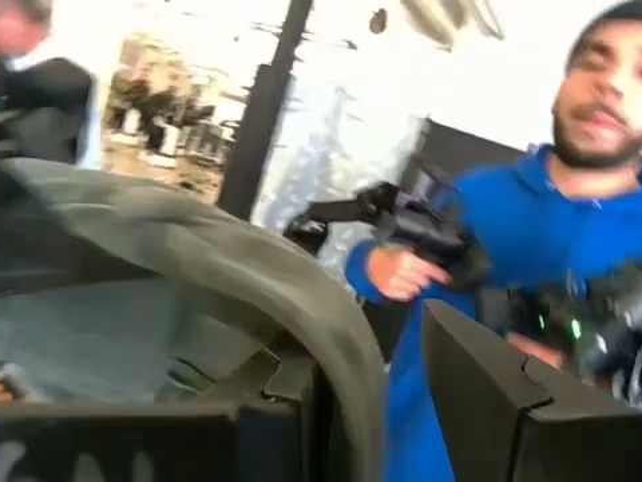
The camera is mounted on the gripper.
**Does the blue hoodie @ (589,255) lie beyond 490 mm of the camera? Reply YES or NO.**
YES.

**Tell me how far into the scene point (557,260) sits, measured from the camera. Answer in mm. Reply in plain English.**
Relative to the camera, point (557,260) sits at a depth of 667 mm.

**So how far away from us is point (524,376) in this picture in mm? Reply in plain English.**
The distance from the camera to point (524,376) is 65 mm.

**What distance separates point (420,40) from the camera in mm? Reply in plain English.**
The estimated depth of point (420,40) from the camera is 3505 mm.

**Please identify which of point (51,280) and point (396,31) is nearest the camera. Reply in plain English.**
Out of point (51,280) and point (396,31), closest to the camera is point (51,280).

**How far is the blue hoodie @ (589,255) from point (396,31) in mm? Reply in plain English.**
Going straight from the blue hoodie @ (589,255) to point (396,31) covers 3420 mm.

